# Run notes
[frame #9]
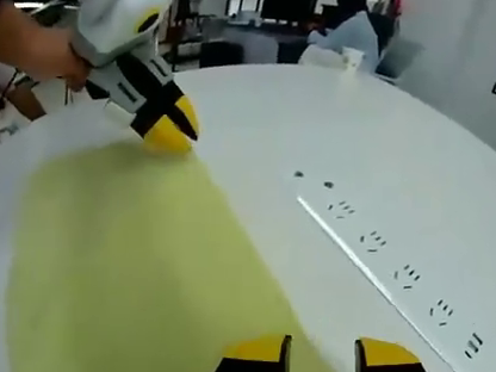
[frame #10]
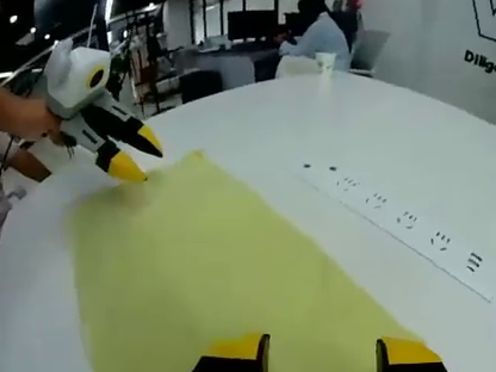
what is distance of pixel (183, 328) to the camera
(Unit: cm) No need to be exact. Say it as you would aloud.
Sixteen centimetres
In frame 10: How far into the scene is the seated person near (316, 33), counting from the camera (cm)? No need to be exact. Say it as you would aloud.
One hundred fifty-nine centimetres
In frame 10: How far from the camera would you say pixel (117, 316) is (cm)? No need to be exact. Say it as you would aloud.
Eighteen centimetres
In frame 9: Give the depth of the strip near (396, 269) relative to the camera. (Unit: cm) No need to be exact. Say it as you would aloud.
Sixteen centimetres
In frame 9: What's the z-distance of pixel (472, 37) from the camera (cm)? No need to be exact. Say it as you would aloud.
One hundred twenty-three centimetres
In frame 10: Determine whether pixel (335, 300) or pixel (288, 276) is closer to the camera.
Pixel (335, 300)
